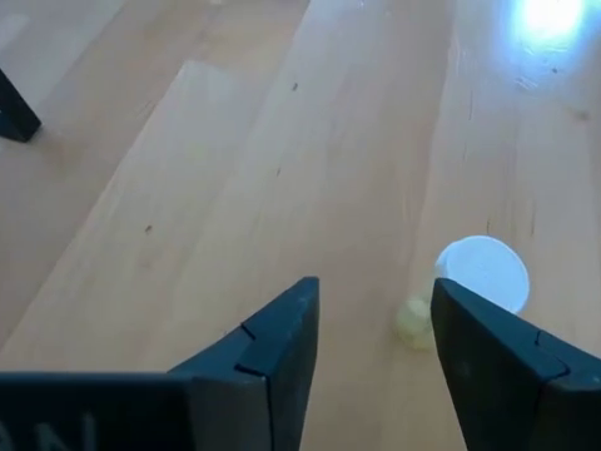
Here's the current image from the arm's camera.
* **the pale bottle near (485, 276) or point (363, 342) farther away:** point (363, 342)
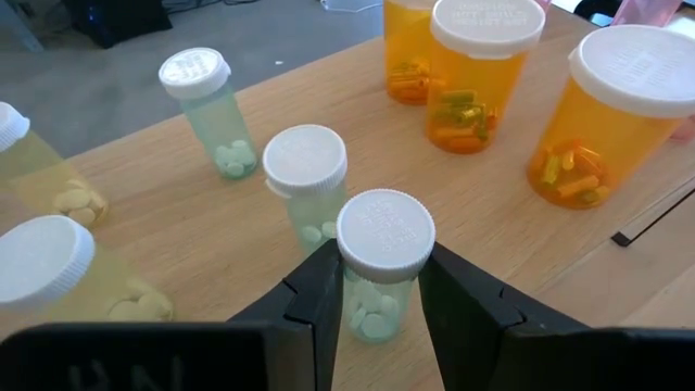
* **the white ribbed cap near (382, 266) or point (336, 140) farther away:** point (336, 140)
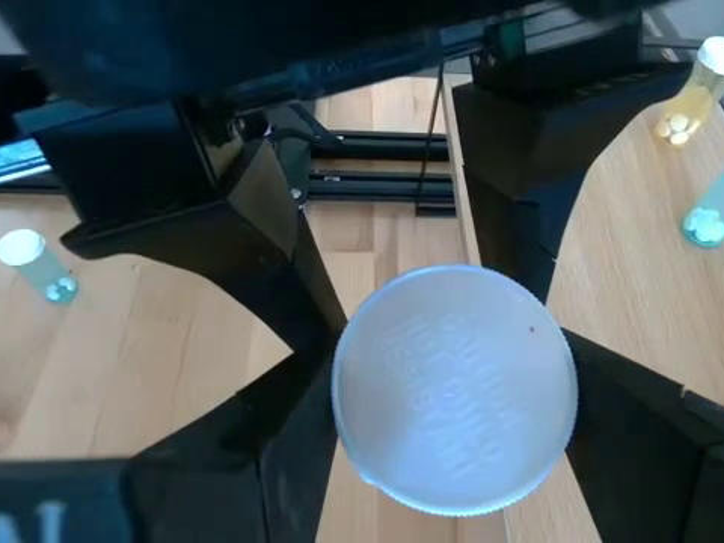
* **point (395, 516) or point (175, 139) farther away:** point (395, 516)
